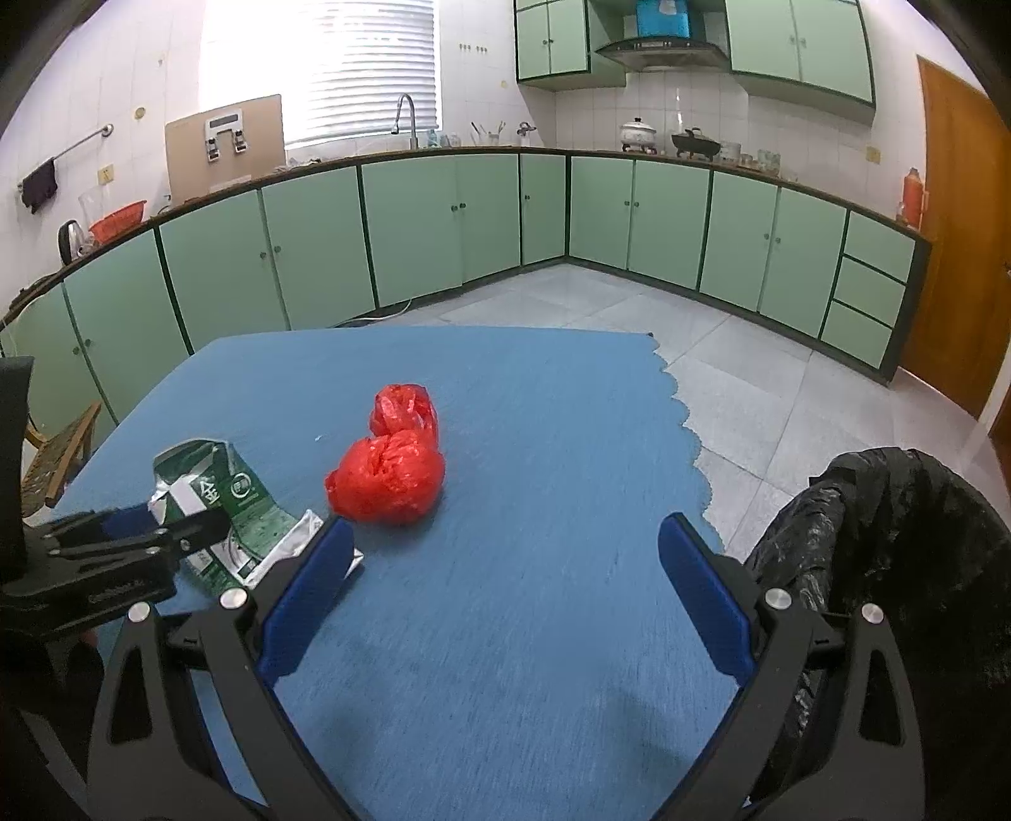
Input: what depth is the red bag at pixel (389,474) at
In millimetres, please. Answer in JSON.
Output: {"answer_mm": 178}
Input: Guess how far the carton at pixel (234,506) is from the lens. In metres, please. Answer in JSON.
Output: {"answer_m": 0.179}
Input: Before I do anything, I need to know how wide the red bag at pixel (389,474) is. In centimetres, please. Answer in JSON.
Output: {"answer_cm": 4.9}
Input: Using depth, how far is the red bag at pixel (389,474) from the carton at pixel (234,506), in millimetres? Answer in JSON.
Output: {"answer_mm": 105}
